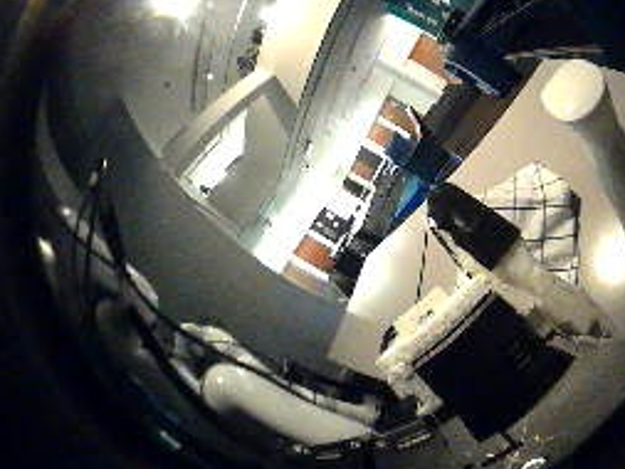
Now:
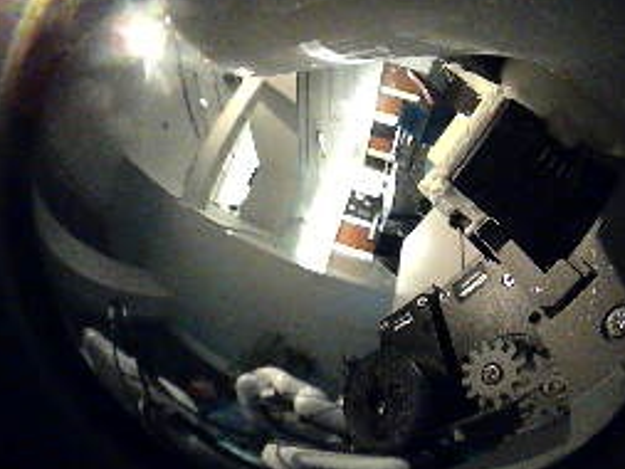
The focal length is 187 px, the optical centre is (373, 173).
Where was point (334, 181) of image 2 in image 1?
[310, 193]
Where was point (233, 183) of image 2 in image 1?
[212, 165]
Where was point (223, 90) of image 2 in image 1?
[233, 72]
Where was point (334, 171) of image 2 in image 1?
[312, 184]
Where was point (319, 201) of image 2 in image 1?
[290, 208]
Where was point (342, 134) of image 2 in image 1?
[329, 150]
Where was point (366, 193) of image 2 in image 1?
[337, 214]
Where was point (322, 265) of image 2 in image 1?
[277, 268]
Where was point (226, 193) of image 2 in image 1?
[202, 172]
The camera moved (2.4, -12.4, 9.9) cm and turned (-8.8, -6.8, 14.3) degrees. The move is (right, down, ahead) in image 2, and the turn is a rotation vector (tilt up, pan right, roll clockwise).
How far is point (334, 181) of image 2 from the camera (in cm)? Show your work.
In image 1: (310, 193)
Lens distortion: small
Corrected for the turn = (310, 193) rotated by (8.8, 6.8, -14.3) degrees = (337, 176)
Disparity in y = 176 - 181 = -5 px, too small to triangulate
Estimated depth ≈ 564.9 cm
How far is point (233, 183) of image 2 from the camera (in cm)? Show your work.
In image 1: (212, 165)
Lens distortion: too large to triangulate
Estimated depth ≈ 426.3 cm
